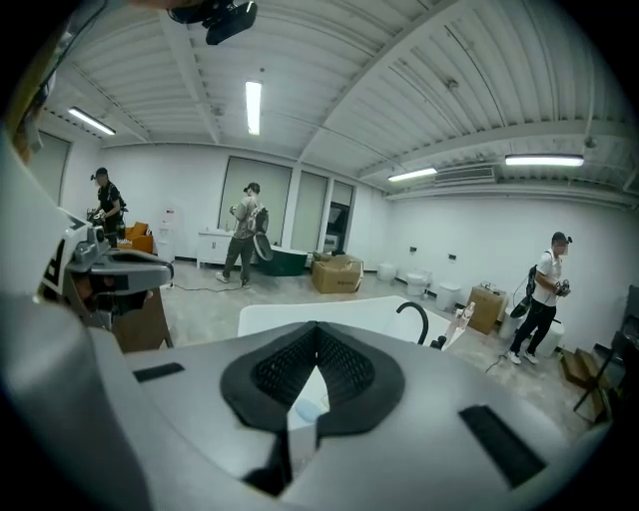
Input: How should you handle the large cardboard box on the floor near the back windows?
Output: Support it from underneath or grip it on both sides, and lift slowly in case it is heavy.
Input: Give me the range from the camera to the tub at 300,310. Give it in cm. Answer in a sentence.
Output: It's 103 centimetres away.
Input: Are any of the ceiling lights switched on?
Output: Yes, several are lit.
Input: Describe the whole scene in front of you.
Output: You are in a large white-walled room with a ribbed ceiling and long bright lights. Three people wearing headgear stand in different parts of the room, with cardboard boxes and white fixtures along the walls. A pale basin with a dark curved faucet is just beyond your gripper.
